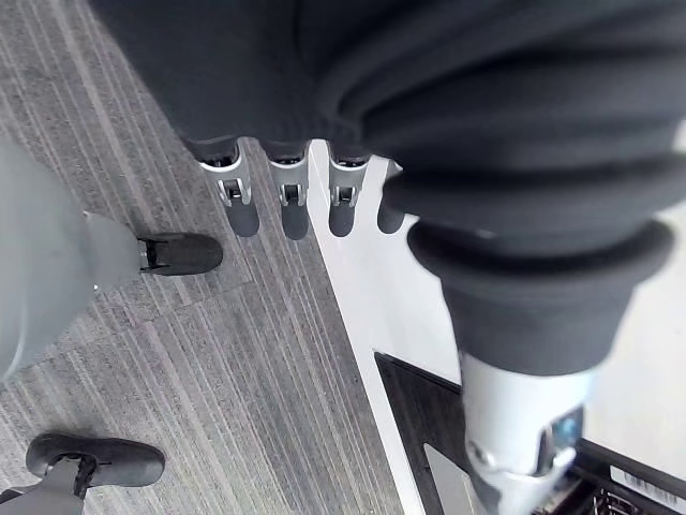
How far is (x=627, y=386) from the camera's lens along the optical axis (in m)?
0.201

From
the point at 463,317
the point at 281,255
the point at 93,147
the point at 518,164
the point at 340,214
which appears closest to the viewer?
the point at 518,164

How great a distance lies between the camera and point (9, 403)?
445 mm

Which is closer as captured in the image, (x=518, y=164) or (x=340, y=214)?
(x=518, y=164)

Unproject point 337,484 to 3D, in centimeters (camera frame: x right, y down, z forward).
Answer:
(-3.4, 46.8, 69.7)

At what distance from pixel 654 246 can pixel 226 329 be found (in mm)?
594

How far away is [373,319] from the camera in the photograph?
540 mm

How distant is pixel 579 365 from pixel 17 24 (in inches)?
27.91

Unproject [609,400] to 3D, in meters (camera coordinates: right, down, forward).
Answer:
(0.171, 0.089, 0.215)

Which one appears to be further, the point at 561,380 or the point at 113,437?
the point at 113,437

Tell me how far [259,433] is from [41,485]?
1.028 feet

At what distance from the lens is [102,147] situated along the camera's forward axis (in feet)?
1.538

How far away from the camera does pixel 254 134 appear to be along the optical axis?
0.083m

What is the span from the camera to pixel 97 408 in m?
0.495

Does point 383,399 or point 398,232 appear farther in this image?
point 383,399

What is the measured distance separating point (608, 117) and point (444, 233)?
34 millimetres

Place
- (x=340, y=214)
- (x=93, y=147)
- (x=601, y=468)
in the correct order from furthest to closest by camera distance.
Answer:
(x=93, y=147) → (x=601, y=468) → (x=340, y=214)

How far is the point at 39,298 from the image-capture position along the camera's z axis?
0.170 m

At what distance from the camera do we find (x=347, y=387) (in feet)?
2.292

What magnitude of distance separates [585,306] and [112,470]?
2.263ft

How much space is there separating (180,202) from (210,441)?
42.0 centimetres

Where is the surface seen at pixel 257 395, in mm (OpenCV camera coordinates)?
(-178, 241, 607)

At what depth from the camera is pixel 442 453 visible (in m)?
0.458
